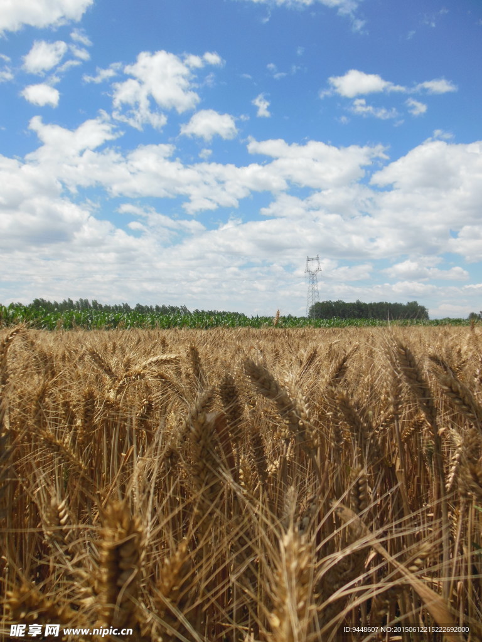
<question>How far off is the golden wheat ear near (118,567) from whoever took this picture?
(A) 113.2 cm
(B) 17.4 cm
(C) 32.5 cm
(D) 60.7 cm</question>
<answer>C</answer>
